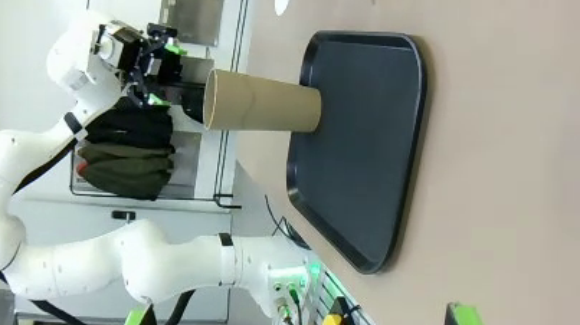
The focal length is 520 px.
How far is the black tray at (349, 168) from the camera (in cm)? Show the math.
True size ≈ 26.4 cm
Opposite edges: (337, 248), (371, 33)
Apparent size = sqrt((371 - 337)^2 + (248 - 33)^2) = 218 px
Distance from the camera = focal length * true size / apparent size = 520 * 26.4 / 218 = 63.0 cm
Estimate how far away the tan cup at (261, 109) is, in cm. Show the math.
True size ≈ 7.2 cm
Opposite edges: (260, 130), (264, 79)
Apparent size = sqrt((264 - 260)^2 + (130 - 79)^2) = 51 px
Distance from the camera = focal length * true size / apparent size = 520 * 7.2 / 51 = 73.4 cm
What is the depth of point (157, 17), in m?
4.094
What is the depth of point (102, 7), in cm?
393.6
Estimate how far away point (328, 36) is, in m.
0.715
